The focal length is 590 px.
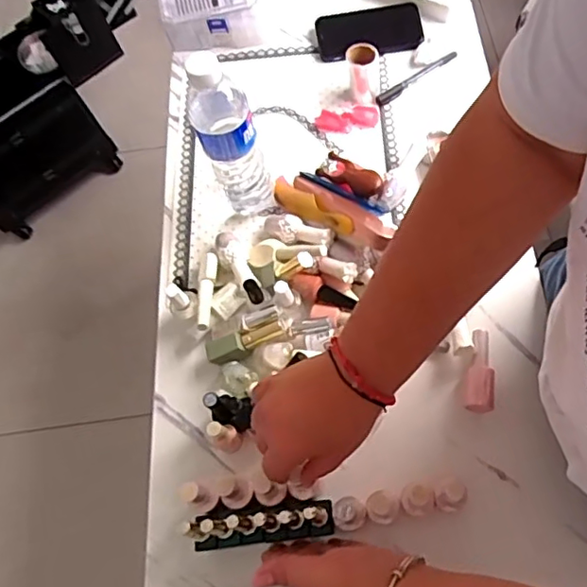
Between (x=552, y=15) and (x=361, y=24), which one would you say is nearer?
(x=552, y=15)

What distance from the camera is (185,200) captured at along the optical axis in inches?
30.28

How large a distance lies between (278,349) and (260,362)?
2.7 cm

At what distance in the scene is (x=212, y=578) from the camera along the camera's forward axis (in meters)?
0.579

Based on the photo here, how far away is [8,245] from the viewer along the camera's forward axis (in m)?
1.669

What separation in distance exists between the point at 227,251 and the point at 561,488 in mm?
437

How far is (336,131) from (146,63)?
0.967m

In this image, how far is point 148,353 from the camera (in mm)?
1489

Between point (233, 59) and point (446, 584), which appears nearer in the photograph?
point (446, 584)

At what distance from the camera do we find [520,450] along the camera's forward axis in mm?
588

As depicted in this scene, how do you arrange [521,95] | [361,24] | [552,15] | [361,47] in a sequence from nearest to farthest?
1. [552,15]
2. [521,95]
3. [361,47]
4. [361,24]

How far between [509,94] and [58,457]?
138.1 cm

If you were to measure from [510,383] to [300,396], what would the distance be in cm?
27.6

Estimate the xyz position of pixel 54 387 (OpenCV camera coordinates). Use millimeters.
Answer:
(-567, 224, 1509)

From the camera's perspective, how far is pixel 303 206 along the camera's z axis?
0.692 meters

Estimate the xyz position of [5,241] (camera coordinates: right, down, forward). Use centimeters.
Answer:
(-75.0, -14.0, 166.1)

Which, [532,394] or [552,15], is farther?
[532,394]

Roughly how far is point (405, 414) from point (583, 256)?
28.7cm

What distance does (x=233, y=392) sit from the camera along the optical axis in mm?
638

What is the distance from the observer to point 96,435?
4.810 ft

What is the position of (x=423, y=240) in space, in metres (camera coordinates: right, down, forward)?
(0.099, -0.040, 0.431)

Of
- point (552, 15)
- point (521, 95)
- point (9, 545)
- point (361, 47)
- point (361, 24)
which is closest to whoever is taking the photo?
point (552, 15)

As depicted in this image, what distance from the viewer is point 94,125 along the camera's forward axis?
1581 mm
